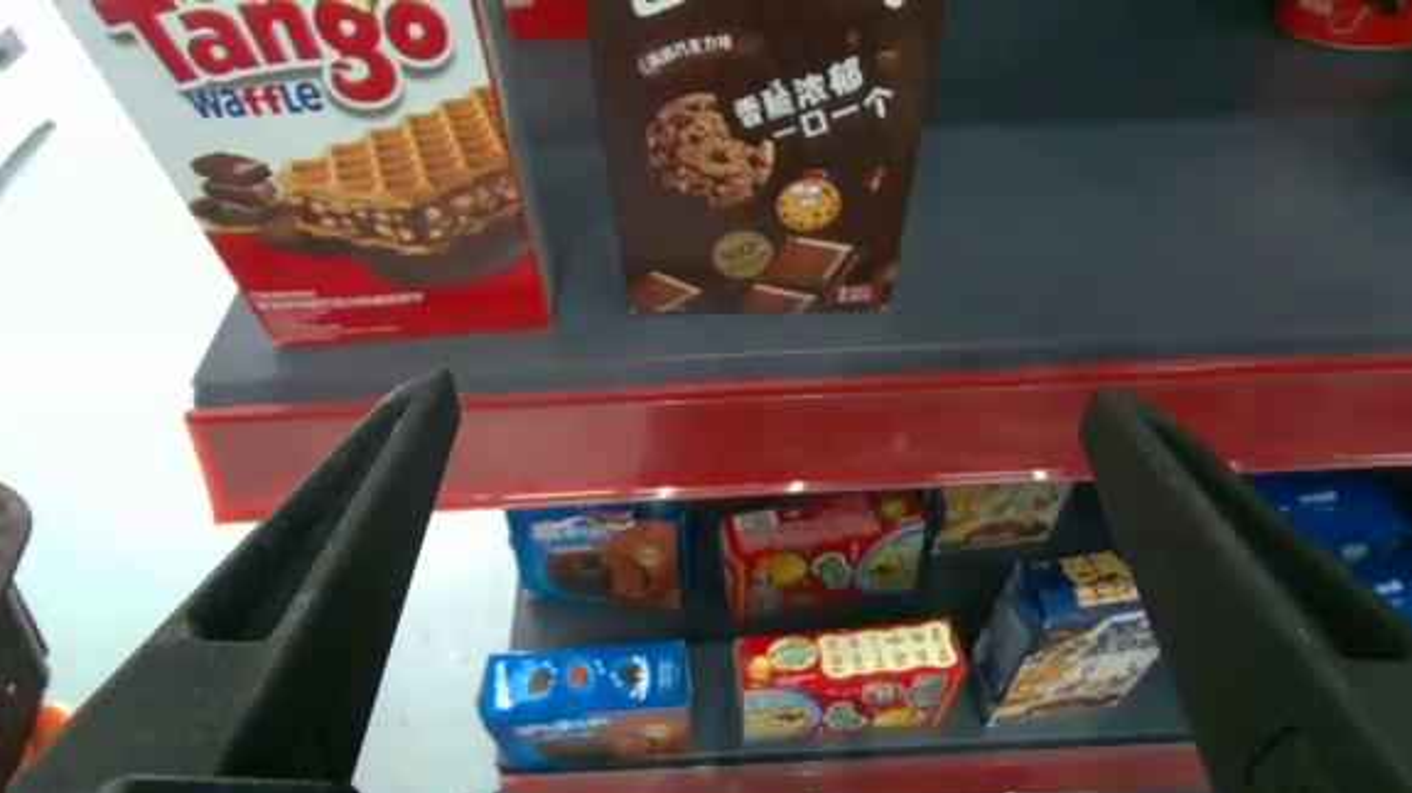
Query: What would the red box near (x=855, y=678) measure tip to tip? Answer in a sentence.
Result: Judging from the image, the red box near (x=855, y=678) is about 6 inches long.
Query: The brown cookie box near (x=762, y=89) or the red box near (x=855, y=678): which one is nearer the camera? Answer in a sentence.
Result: Between the brown cookie box near (x=762, y=89) and the red box near (x=855, y=678), the lens is nearest to the brown cookie box.
